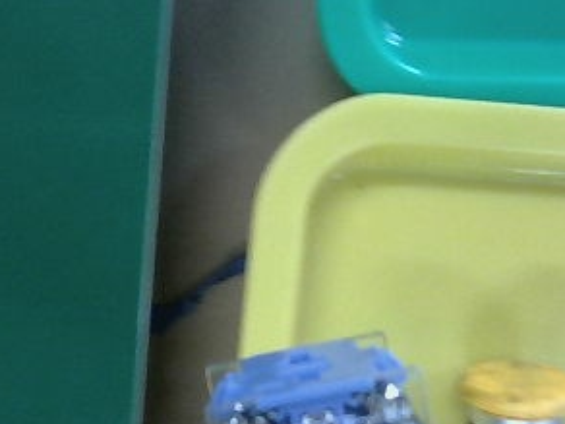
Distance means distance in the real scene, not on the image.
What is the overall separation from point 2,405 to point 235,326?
0.093 m

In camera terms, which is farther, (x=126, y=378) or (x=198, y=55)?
(x=198, y=55)

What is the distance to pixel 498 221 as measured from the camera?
28.5 centimetres

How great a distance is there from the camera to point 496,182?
0.911ft

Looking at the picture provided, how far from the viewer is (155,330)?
27.7 cm

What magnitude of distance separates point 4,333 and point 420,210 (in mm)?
135

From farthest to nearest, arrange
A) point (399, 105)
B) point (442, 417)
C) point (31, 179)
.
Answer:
point (442, 417), point (399, 105), point (31, 179)

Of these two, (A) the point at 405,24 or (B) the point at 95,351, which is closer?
(B) the point at 95,351

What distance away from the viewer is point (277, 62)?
0.269 meters

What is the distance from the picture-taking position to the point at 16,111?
193mm

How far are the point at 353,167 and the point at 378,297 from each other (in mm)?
50

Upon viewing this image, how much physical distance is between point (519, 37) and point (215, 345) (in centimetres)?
13.4

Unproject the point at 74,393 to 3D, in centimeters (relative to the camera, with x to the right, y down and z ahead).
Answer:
(-4.8, 4.2, 20.5)

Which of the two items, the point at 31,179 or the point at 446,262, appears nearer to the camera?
the point at 31,179

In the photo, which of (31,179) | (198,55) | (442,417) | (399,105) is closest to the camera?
(31,179)

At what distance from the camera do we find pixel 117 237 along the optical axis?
0.659 feet

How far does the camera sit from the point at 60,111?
0.638 ft

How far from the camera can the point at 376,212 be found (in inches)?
10.94

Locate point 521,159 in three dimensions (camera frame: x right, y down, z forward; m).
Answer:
(0.068, -0.015, 0.255)

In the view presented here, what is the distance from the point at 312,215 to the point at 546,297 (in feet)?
0.284

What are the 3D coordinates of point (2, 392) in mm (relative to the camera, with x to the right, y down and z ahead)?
(-64, 41, 202)

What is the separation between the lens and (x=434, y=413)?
0.294 m

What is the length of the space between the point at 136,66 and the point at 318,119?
62mm
